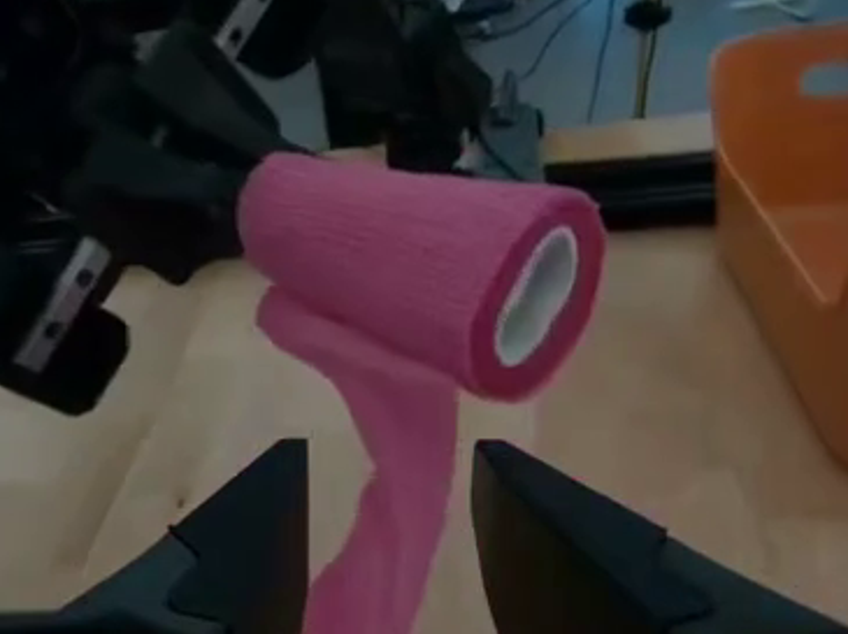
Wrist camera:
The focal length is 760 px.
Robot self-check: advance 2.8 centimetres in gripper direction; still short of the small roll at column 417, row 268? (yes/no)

Yes.

